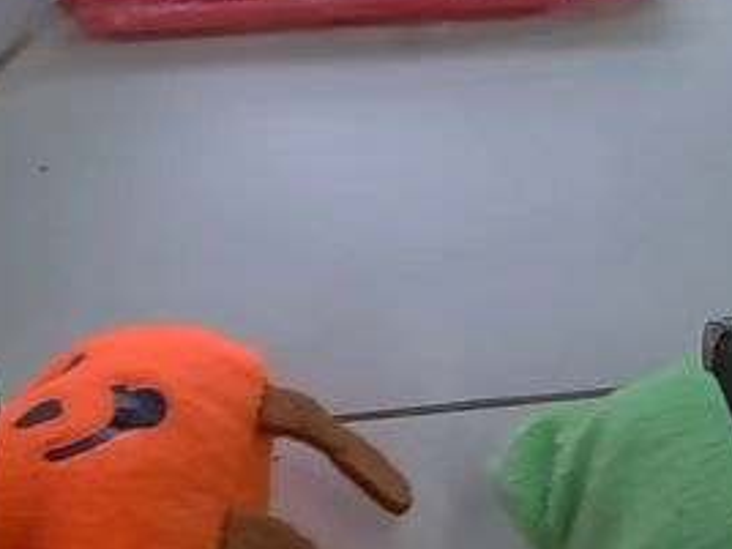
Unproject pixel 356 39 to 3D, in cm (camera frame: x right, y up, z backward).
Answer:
(-0.4, 7.9, -37.0)

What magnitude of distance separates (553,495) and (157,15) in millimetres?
275

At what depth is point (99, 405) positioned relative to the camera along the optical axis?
16.3 centimetres

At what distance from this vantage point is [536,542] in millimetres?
171

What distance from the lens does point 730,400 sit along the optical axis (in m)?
0.10

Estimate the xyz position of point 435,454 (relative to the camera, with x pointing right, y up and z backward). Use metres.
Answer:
(0.013, -0.034, -0.204)

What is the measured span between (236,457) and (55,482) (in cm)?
2.9

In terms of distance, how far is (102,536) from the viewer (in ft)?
0.47

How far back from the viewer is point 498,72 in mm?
337

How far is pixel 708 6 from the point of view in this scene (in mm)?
358

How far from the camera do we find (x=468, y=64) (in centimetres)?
34.5

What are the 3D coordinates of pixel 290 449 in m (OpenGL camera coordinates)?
(-0.015, -0.034, -0.207)

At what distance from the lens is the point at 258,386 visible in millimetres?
182

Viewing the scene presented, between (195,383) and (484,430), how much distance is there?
6.2 centimetres

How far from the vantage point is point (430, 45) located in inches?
14.15
